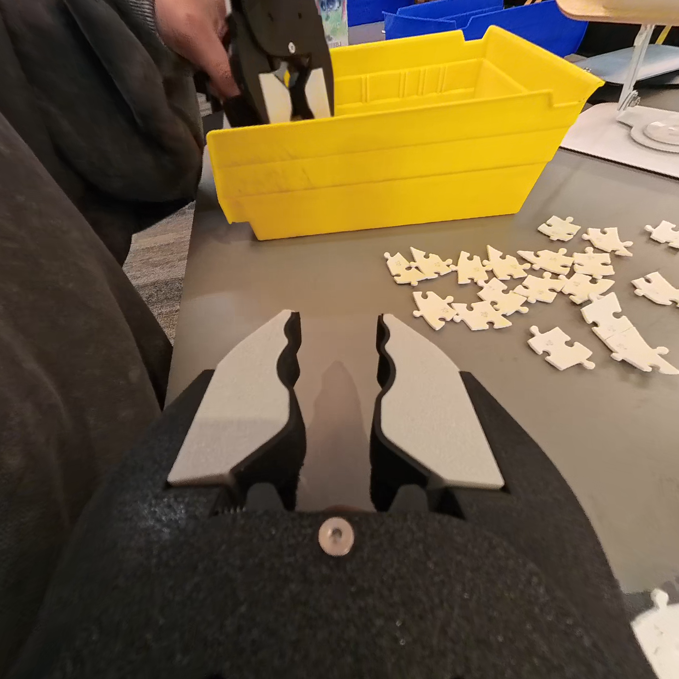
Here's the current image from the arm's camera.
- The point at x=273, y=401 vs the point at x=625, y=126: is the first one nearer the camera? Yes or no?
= yes
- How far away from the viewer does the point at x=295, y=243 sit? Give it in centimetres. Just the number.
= 29.1
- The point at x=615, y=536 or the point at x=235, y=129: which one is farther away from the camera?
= point at x=235, y=129
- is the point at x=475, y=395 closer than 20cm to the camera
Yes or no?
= yes
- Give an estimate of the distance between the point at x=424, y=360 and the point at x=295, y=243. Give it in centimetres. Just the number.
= 23.3
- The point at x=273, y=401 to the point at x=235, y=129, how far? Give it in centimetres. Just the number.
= 21.8
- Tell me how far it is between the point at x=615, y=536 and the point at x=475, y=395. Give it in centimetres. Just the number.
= 13.0
